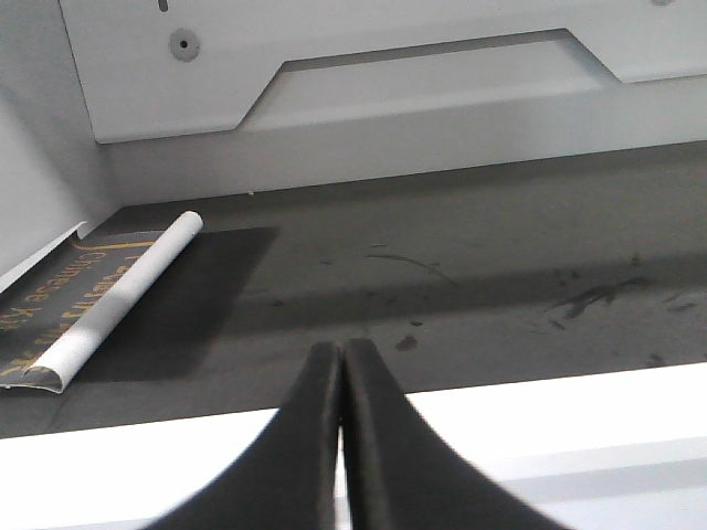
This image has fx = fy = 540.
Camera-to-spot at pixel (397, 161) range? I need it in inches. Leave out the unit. 42.2
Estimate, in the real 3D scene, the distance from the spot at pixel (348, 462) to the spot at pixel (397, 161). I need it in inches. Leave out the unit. 39.4
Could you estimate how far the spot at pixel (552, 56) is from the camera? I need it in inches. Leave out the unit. 39.4
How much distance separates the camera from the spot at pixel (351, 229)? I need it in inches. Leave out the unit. 32.0
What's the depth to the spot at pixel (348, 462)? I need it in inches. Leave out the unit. 3.9
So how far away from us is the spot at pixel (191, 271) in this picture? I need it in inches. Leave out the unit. 28.6
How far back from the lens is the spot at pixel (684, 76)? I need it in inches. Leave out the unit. 39.6
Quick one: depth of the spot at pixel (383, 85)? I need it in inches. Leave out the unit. 40.0
